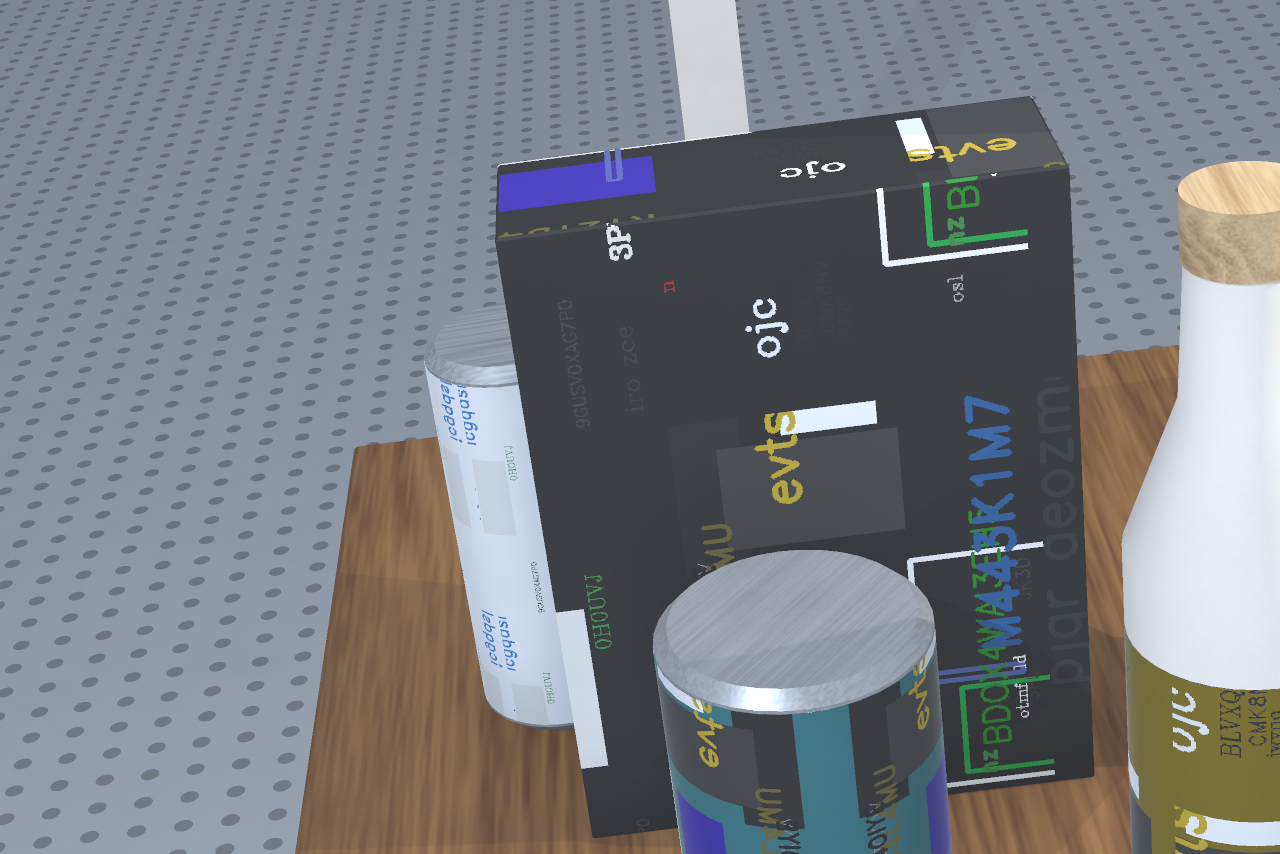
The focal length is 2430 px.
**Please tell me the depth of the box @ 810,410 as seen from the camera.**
67.5 cm.

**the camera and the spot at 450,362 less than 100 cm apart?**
Yes.

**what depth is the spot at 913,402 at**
67.6 cm.

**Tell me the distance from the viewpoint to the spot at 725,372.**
66.9 cm.

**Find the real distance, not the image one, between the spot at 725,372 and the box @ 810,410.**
2.7 cm.

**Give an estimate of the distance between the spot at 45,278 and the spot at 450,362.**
244.1 cm.

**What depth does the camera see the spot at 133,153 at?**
343.4 cm.

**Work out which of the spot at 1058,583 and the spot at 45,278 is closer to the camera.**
The spot at 1058,583.

